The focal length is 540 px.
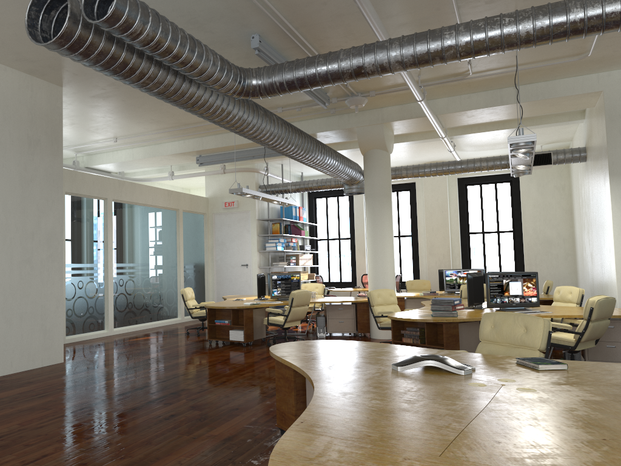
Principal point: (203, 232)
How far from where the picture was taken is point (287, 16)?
6.46 metres

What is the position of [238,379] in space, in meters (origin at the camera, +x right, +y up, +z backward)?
(0.45, -1.90, -6.96)

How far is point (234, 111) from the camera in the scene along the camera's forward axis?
6.95 m

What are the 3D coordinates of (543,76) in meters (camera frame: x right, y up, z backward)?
(5.52, 2.54, -8.72)

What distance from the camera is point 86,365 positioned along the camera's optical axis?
819 cm

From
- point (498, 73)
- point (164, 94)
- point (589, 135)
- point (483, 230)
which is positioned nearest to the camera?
point (164, 94)

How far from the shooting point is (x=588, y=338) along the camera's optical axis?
255 inches

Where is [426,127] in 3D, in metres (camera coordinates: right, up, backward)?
(4.45, 2.09, -10.70)

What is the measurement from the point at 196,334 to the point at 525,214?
10047 millimetres

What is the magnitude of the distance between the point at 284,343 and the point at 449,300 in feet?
10.8

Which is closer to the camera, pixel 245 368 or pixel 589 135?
pixel 245 368

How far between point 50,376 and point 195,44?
15.9 ft

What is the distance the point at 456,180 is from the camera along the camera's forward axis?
1591 cm

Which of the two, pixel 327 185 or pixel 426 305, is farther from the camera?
pixel 327 185

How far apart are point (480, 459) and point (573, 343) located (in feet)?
18.9

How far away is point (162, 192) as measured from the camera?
45.4 feet

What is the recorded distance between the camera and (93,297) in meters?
11.5

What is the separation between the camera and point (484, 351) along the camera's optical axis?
470cm

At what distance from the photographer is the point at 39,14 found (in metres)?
4.70

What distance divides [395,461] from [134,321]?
11074 millimetres

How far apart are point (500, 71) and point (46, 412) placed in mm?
8206

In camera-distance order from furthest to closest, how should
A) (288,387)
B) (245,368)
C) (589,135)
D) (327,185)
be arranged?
(327,185), (589,135), (245,368), (288,387)

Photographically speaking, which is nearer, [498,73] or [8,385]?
[8,385]
